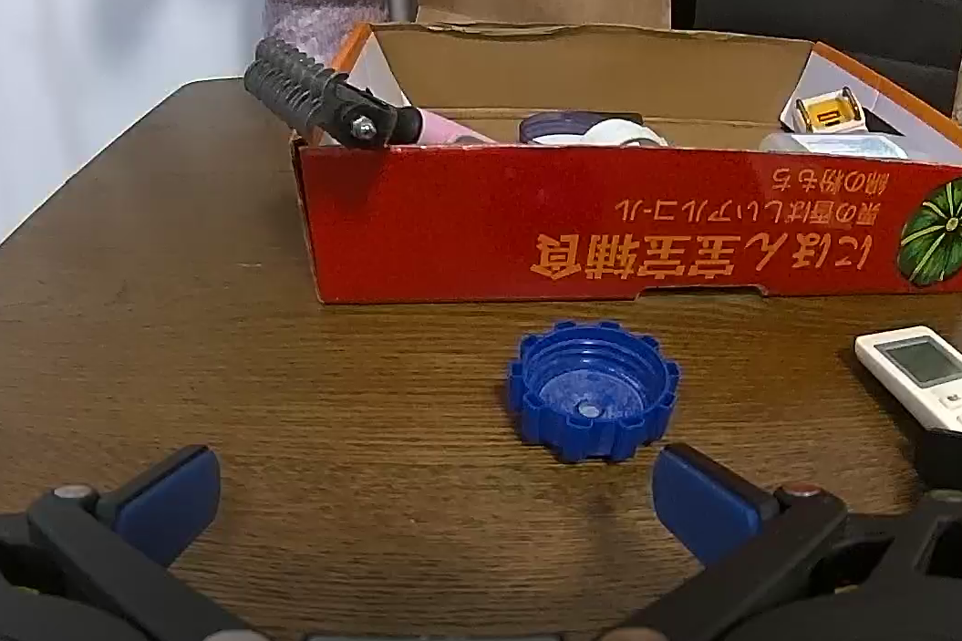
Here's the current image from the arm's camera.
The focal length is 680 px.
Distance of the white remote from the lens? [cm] 20cm
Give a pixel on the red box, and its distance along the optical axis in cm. [652, 244], 25cm
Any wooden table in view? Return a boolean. true
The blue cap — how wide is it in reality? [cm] 5cm
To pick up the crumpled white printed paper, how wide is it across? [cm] This image doesn't seem to have a crumpled white printed paper in it.
